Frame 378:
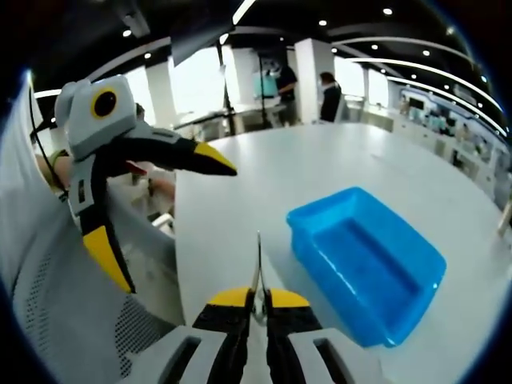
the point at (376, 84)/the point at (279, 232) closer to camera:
the point at (279, 232)
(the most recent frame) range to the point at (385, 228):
17.1 centimetres
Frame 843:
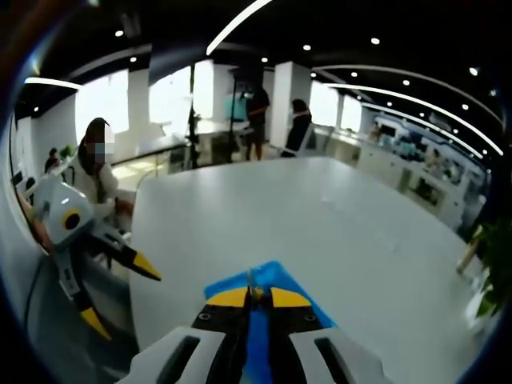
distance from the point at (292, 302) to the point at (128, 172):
355.8 centimetres
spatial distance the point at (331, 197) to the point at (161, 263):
56.4 centimetres
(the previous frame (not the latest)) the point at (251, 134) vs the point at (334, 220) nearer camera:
the point at (334, 220)
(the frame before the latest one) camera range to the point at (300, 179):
34.4 centimetres
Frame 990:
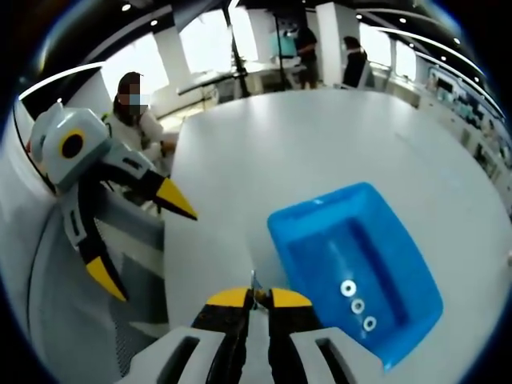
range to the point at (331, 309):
13.6 centimetres
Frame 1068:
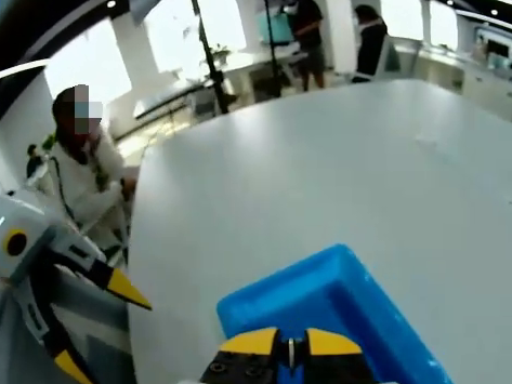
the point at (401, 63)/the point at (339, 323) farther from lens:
the point at (401, 63)
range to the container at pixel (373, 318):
15.7 centimetres
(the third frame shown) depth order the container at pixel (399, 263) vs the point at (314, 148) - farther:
the point at (314, 148)
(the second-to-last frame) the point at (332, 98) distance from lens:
51.9 centimetres
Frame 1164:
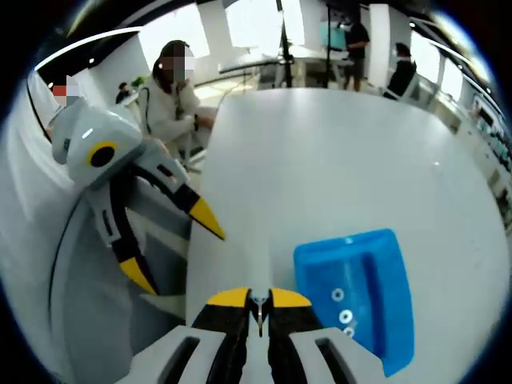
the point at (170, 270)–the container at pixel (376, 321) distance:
29.4 centimetres
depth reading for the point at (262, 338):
15.6 centimetres
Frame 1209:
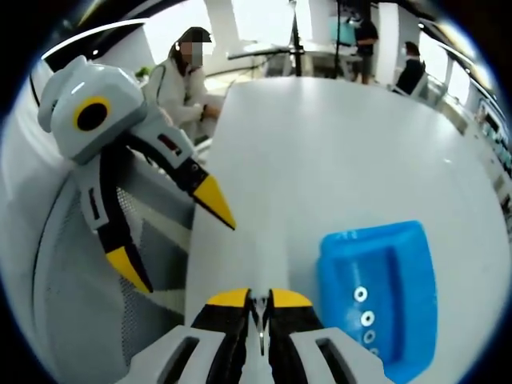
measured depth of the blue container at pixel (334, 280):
11.6 centimetres
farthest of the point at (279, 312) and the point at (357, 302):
the point at (357, 302)
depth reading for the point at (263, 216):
21.0 centimetres
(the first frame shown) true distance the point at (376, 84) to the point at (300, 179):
520.7 centimetres
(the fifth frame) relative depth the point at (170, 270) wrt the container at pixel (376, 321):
7.8 centimetres
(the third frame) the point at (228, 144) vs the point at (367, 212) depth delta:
18.3 centimetres
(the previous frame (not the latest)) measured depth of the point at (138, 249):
14.0 centimetres
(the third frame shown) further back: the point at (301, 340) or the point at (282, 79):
the point at (282, 79)
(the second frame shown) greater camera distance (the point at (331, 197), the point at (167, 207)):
the point at (331, 197)
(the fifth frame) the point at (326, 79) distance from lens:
136.5 centimetres
